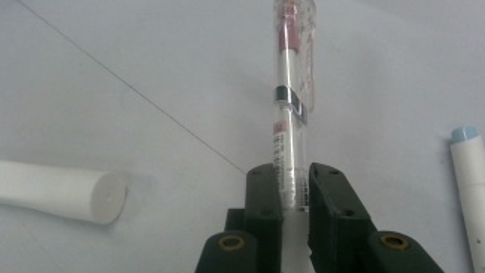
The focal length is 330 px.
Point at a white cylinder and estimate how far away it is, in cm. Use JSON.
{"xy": [44, 190], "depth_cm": 14.6}
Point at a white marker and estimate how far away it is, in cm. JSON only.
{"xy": [482, 214], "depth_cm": 13.0}
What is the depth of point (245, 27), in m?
0.195
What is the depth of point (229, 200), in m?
0.156
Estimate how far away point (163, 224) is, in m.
0.156
